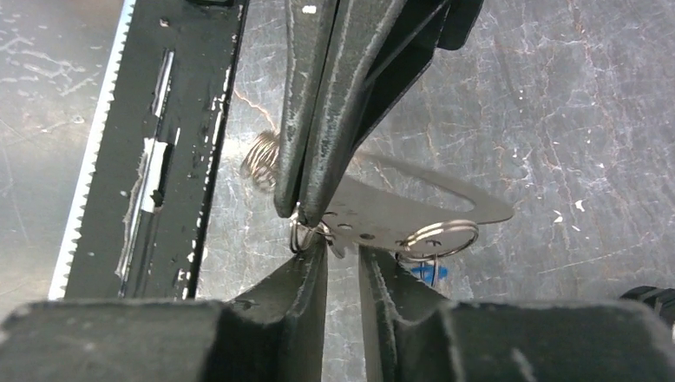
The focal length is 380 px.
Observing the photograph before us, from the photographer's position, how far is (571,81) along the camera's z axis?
37.1 cm

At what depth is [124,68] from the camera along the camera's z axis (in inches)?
15.31

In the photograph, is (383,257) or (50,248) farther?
(50,248)

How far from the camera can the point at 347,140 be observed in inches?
3.78

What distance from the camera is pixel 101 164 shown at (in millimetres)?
372

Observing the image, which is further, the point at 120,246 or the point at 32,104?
the point at 32,104

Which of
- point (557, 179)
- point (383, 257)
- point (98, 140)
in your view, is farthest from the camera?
point (98, 140)

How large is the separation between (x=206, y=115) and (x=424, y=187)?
0.228 metres

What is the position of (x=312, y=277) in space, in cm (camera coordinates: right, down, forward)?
(-0.6, 2.2, 9.6)

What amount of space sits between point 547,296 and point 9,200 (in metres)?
0.518

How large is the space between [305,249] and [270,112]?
284 millimetres

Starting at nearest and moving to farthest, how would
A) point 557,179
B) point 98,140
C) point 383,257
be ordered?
1. point 383,257
2. point 557,179
3. point 98,140

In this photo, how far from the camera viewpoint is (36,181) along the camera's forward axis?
0.372 metres

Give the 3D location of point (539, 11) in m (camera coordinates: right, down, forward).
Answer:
(0.212, -0.188, 0.386)

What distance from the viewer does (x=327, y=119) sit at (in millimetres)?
91

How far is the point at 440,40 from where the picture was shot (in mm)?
132

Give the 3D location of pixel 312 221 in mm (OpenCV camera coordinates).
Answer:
(-7, 9, 104)

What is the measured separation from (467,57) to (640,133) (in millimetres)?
185

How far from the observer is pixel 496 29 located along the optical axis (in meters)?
0.384

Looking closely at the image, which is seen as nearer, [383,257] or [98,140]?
[383,257]

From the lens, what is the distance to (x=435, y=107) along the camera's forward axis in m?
0.372

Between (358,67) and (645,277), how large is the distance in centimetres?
38.8

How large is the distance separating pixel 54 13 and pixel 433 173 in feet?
1.417
